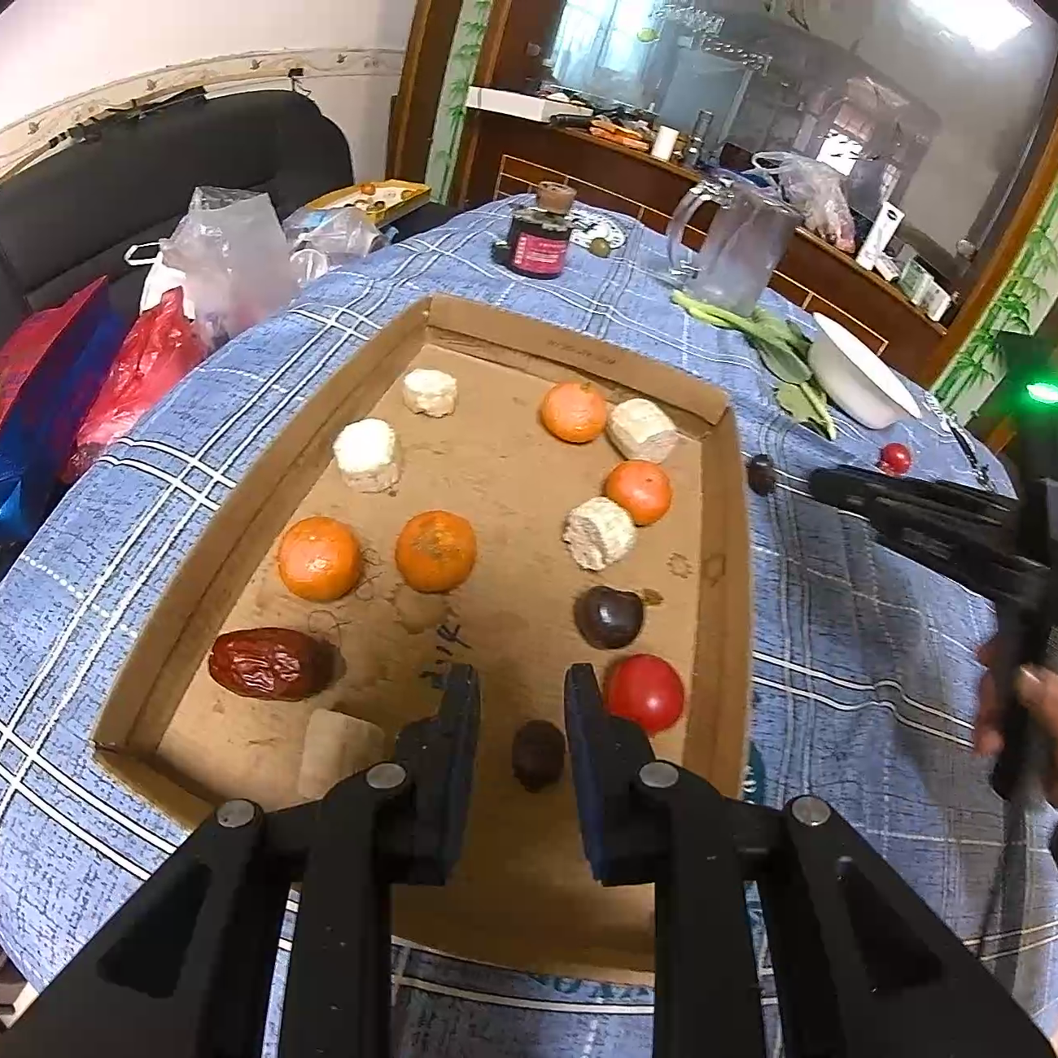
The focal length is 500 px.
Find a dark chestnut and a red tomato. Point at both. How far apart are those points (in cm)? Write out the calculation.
Dark chestnut: at (608, 618), depth ≈ 19.3 cm
Red tomato: at (644, 692), depth ≈ 17.2 cm
Difference in the image plane ≈ 2.7 cm
Depth difference = 19.3 − 17.2 = 2.1 cm
Total distance = √(difference in the image plane² + depth difference²) = √(2.7² + 2.1²) = 3.4 cm
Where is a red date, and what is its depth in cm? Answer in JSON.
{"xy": [255, 662], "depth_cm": 14.6}
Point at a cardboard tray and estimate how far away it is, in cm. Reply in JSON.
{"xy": [522, 902], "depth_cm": 14.0}
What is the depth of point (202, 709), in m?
0.152
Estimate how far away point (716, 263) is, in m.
0.417
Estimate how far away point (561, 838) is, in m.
0.156
